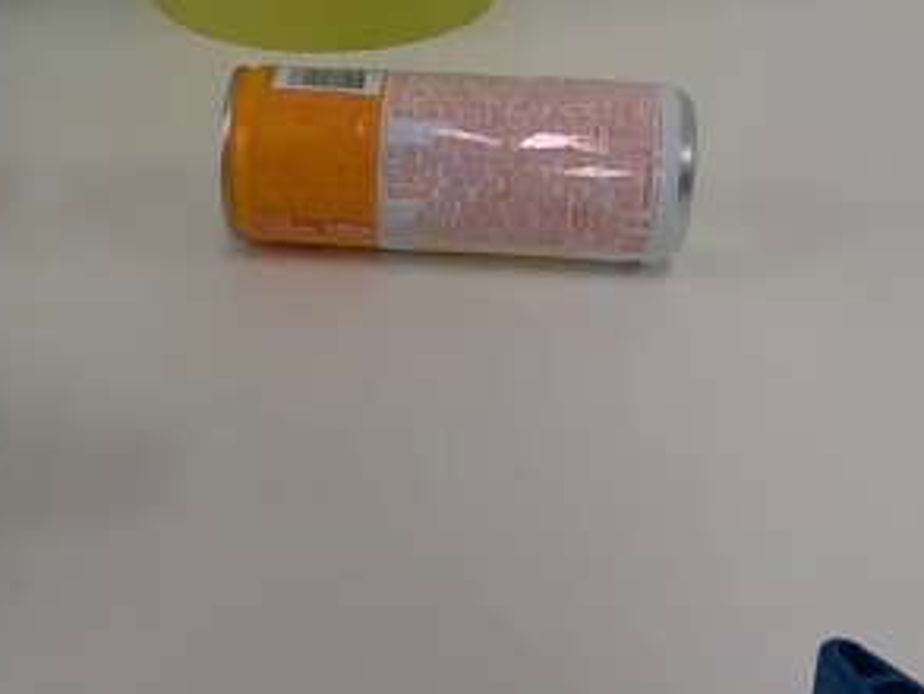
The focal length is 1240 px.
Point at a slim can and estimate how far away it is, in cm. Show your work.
Location: (285, 156)
Endpoints: (222, 148), (691, 176)
Size in pixels = √((691 − 222)² + (176 − 148)²) = 470 px
Actual size ≈ 13.1 cm
Depth = focal length × actual size ÷ size in pixels = 1240 × 13.1 ÷ 470 = 34.6 cm
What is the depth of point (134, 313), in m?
0.36
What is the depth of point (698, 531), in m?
0.29
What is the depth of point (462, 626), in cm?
26.9
